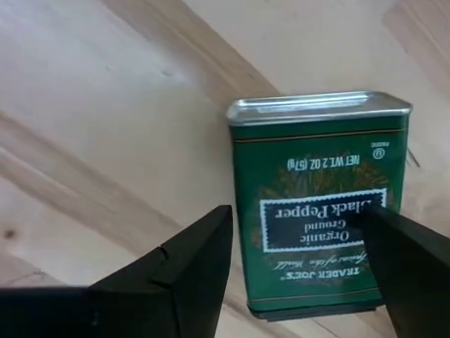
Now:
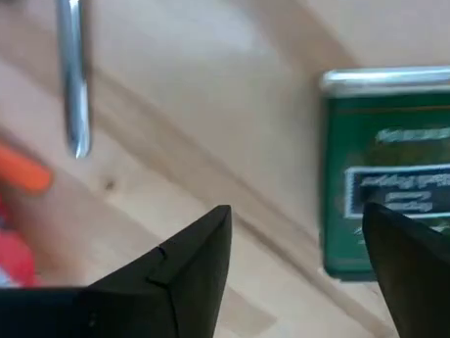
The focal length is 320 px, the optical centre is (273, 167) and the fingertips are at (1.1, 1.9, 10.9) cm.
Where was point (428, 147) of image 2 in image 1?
[339, 175]
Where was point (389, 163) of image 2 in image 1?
[301, 193]
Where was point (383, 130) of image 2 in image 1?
[291, 159]
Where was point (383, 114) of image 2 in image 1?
[290, 142]
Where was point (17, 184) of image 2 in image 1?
out of view
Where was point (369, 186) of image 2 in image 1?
[283, 219]
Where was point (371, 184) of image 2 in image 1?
[285, 217]
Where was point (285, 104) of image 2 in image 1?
[200, 138]
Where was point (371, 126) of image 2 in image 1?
[279, 156]
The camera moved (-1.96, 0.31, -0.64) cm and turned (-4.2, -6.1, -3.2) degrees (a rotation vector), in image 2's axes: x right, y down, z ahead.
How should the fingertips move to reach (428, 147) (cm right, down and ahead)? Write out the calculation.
Same point in image 1: (339, 175)
Lens distortion: small
Without the rotation = (339, 175) rotated by (4.2, 6.1, 3.2) degrees = (376, 156)
Shift in x = 376 - 428 = -52 px
Pixels from centre = 376 - 273 = 103 px
Depth = (focal length * move right - pixels from centre * move ahead) / shift = (320 * (-1.96) - 103 * (-0.64)) / (-52) = (-627.2 - (-65.92)) / (-52) = -561.28 / (-52) = 10.8 cm
Right of the camera = (x - centre x) * depth / focal length = (428 - 273) * 10.8 / 320 = 5.2 cm
Down from the camera = (y - centre y) * depth / focal length = (147 - 167) * 10.8 / 320 = -0.7 cm
From the fingertips = (right, down, depth) - fingertips = (5.2, -0.7, 10.8) - (1.1, 1.9, 10.9) = (4.1, -2.6, -0.1) cm
Is that point where the fingertips would close? no
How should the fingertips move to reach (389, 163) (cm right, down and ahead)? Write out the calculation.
Same point in image 1: (301, 193)
Lens distortion: small
Without the rotation = (301, 193) rotated by (4.2, 6.1, 3.2) degrees = (335, 172)
Shift in x = 335 - 389 = -54 px
Pixels from centre = 335 - 273 = 62 px
Depth = (focal length * move right - pixels from centre * move ahead) / shift = (320 * (-1.96) - 62 * (-0.64)) / (-54) = (-627.2 - (-39.68)) / (-54) = -587.52 / (-54) = 10.9 cm
Right of the camera = (x - centre x) * depth / focal length = (389 - 273) * 10.9 / 320 = 4.0 cm
Down from the camera = (y - centre y) * depth / focal length = (163 - 167) * 10.9 / 320 = -0.1 cm
From the fingertips = (right, down, depth) - fingertips = (4.0, -0.1, 10.9) - (1.1, 1.9, 10.9) = (2.9, -2.0, 0.0) cm
Is that point where the fingertips would close? no
